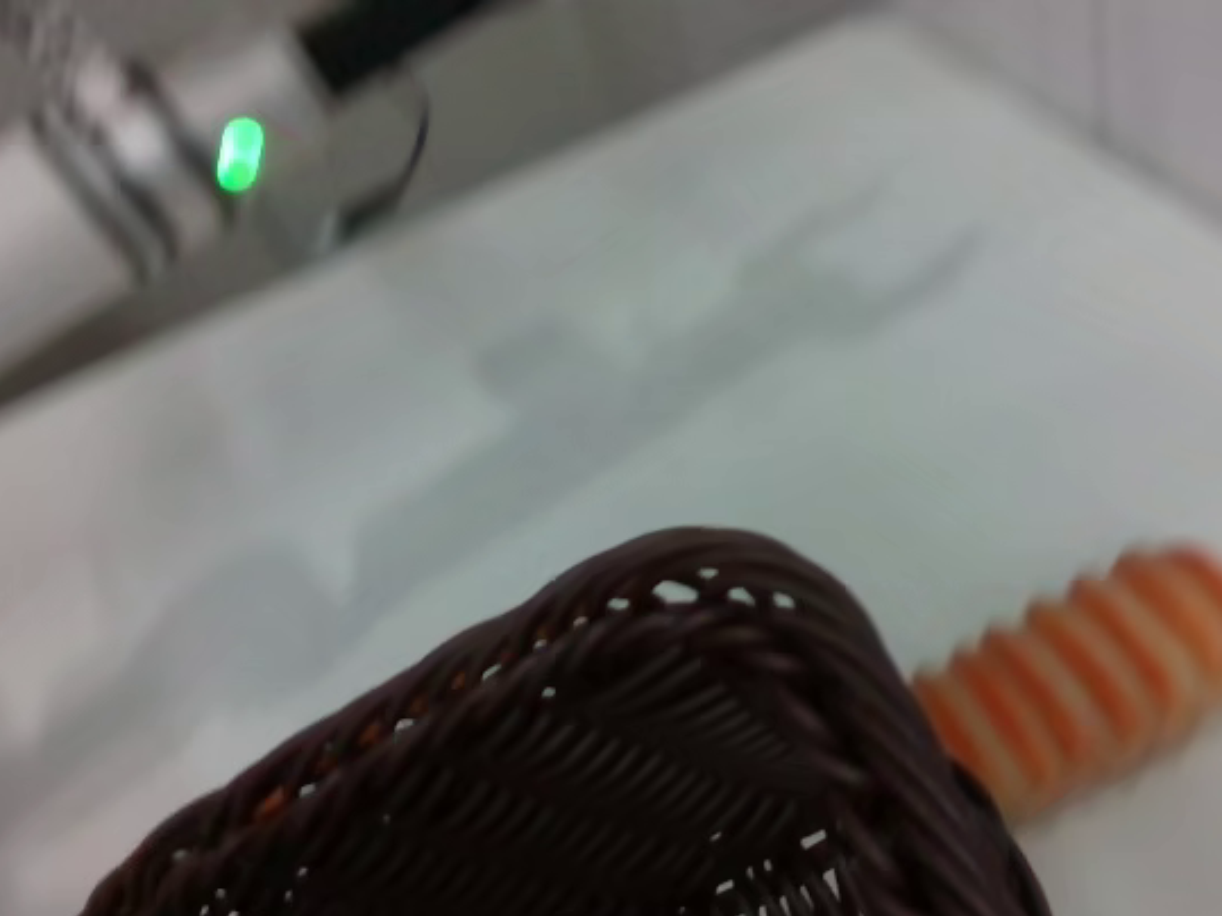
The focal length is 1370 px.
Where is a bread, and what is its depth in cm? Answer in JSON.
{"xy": [1091, 654], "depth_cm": 43.7}
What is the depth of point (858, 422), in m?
0.60
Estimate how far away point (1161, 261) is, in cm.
62.2
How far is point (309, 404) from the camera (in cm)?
69.1
